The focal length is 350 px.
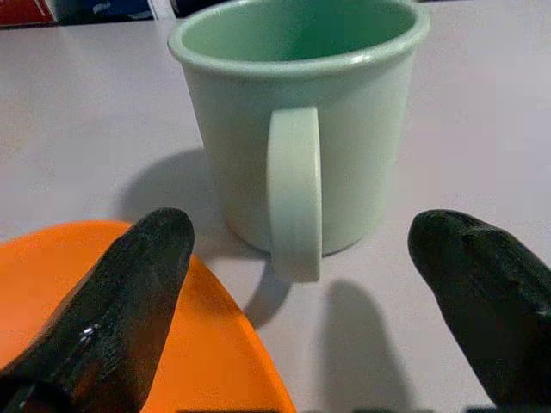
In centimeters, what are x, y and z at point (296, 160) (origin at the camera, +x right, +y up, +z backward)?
(0.5, 1.0, -8.5)

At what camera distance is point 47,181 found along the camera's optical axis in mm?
194

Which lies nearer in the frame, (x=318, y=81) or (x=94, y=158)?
(x=318, y=81)

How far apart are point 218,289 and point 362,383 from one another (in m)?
0.053

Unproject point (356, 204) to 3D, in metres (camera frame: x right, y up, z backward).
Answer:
(0.029, -0.001, -0.129)

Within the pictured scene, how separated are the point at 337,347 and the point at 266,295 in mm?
31

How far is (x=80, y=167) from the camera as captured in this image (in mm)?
201

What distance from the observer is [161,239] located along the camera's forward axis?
0.080 meters

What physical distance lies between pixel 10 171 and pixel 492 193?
0.257 meters

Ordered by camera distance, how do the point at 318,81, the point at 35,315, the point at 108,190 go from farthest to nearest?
the point at 108,190
the point at 35,315
the point at 318,81

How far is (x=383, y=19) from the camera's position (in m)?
0.131

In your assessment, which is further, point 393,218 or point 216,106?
point 393,218

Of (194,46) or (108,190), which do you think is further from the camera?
(108,190)

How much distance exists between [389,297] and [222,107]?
0.086m

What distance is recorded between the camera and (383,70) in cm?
9.6

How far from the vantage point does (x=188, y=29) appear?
0.126 m

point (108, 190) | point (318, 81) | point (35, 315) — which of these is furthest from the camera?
point (108, 190)

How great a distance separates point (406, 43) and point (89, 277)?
0.096 metres

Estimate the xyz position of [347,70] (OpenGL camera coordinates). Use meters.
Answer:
(0.018, 0.034, -0.091)

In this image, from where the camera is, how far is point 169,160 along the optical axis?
197mm

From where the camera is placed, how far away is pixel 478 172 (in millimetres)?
165

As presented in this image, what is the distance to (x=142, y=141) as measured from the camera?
0.703 feet

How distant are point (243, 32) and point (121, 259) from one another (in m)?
0.117
